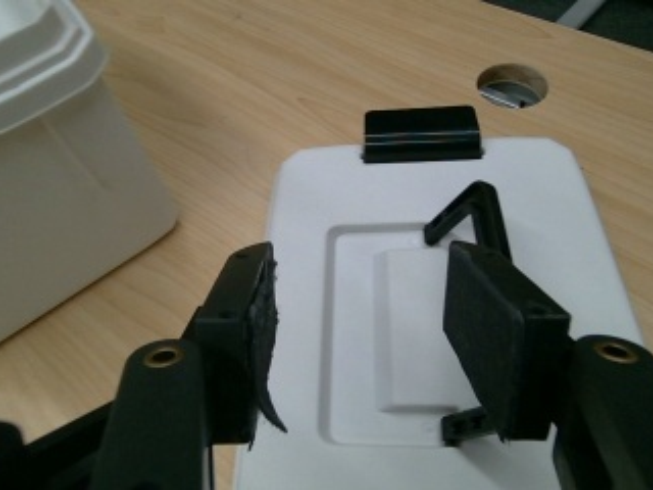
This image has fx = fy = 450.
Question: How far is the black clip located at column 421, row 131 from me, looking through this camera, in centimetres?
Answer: 25.4

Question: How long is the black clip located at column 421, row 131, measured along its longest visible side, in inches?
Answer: 2.5

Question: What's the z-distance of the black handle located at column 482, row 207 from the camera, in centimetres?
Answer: 19.0

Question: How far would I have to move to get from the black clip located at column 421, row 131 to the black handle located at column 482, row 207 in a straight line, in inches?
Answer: 3.2

